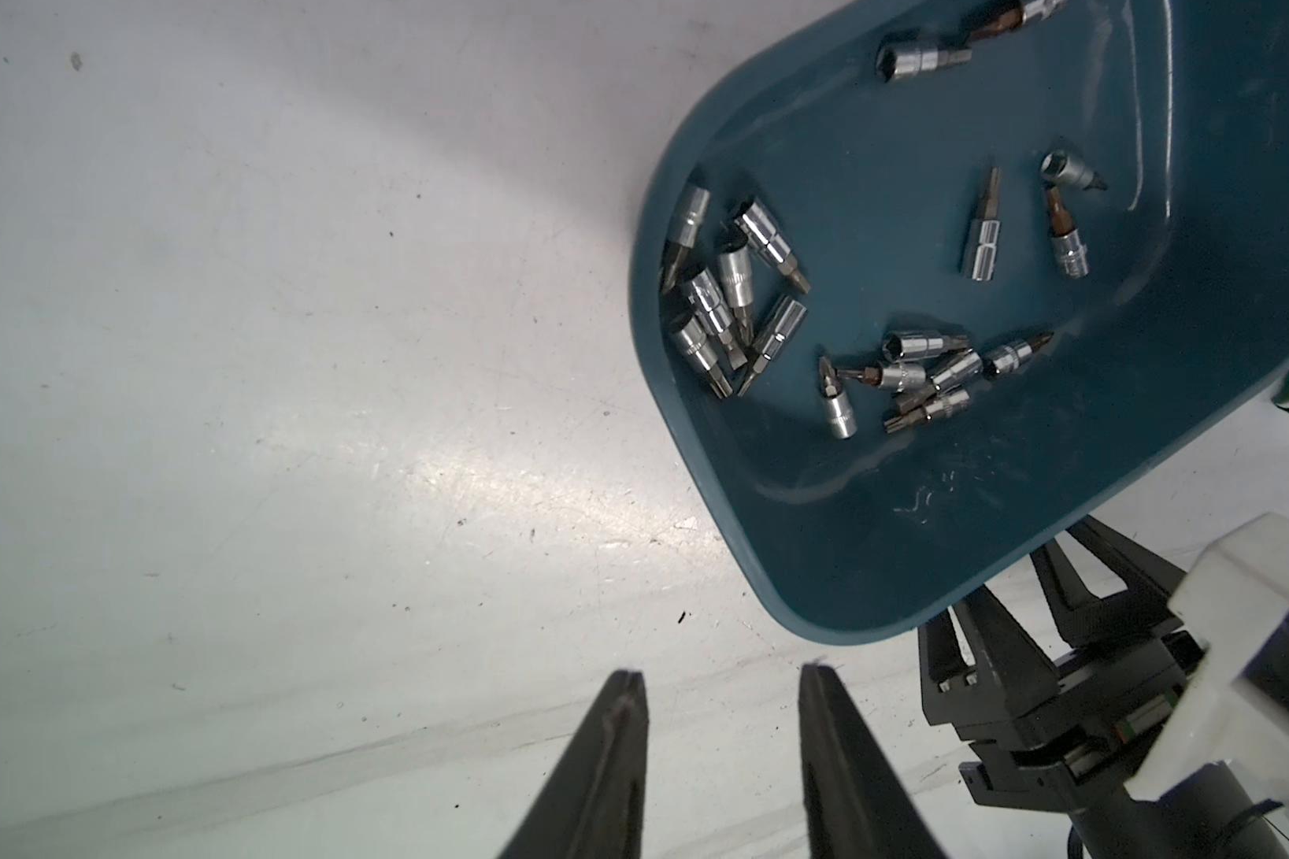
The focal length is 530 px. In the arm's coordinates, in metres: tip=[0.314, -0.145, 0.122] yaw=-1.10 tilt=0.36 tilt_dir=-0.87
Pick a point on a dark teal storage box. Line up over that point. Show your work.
Dark teal storage box: at (1214, 69)
Going straight down, the gripper lands at: (587, 423)
Error right in the picture ≈ 0.234 m
Error up in the picture ≈ 0.109 m
Picture right, in the arm's axes = (cos(yaw), sin(yaw)) = (cos(-1.10), sin(-1.10)) = (0.454, -0.891)
Picture up, in the arm's axes = (-sin(yaw), cos(yaw)) = (0.891, 0.454)
Move = error right × picture right + error up × picture up = 0.234 × (0.454, -0.891) + 0.109 × (0.891, 0.454) = (0.203, -0.159) m
Target = tip + move = (0.314, -0.145) + (0.203, -0.159) = (0.517, -0.304) m
Distance to move = √(0.203² + (-0.159)²) = 0.258 m
Lined up before moving (within 0.02 m)? 0.258 ≥ 0.02, so no
